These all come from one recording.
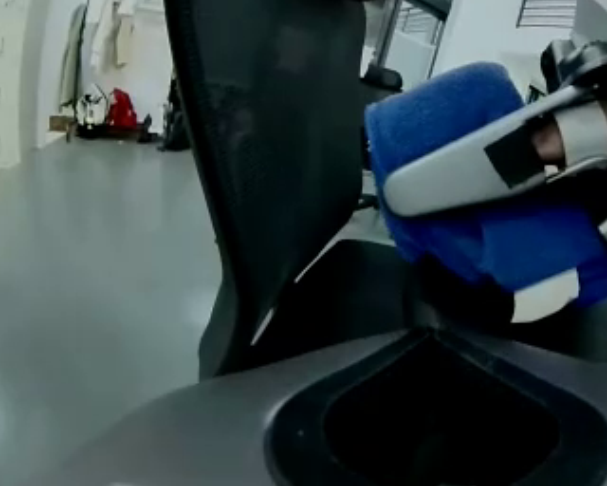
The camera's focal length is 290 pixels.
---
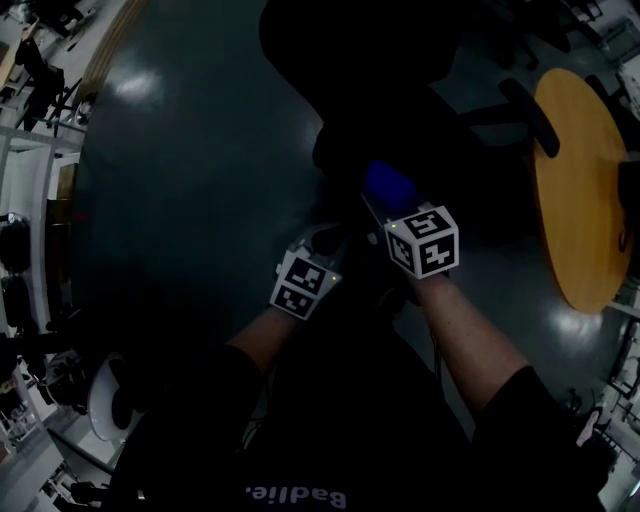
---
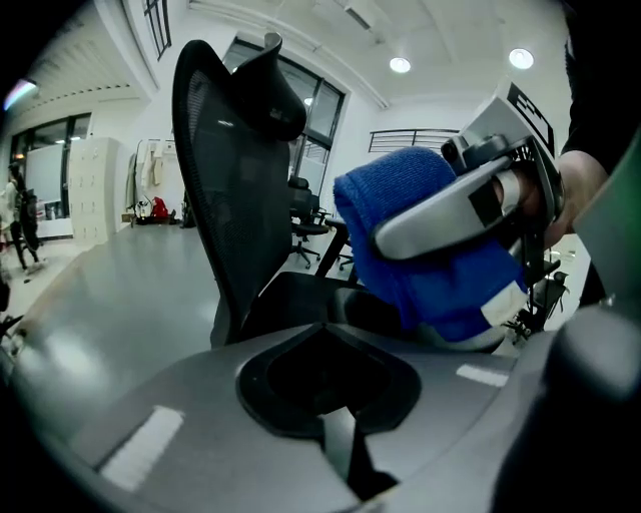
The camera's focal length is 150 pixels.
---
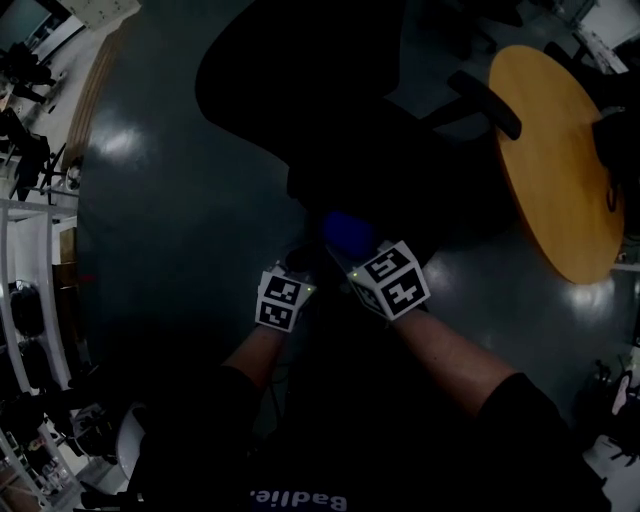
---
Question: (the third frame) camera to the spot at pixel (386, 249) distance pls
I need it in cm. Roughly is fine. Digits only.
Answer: 8

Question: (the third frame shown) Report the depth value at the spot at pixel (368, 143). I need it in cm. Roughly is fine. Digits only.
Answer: 436

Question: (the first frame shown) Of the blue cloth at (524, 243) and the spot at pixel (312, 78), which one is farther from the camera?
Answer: spot at pixel (312, 78)

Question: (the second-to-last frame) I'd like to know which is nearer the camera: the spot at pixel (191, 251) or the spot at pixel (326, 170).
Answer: spot at pixel (191, 251)

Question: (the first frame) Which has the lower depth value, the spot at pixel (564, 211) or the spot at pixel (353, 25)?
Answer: spot at pixel (564, 211)

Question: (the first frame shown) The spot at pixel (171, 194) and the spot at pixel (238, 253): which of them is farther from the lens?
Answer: spot at pixel (171, 194)

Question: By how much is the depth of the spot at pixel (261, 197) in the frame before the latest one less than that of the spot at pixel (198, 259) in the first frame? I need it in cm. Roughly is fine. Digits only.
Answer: 119

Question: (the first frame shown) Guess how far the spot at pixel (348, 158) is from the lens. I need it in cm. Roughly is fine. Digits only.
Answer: 50

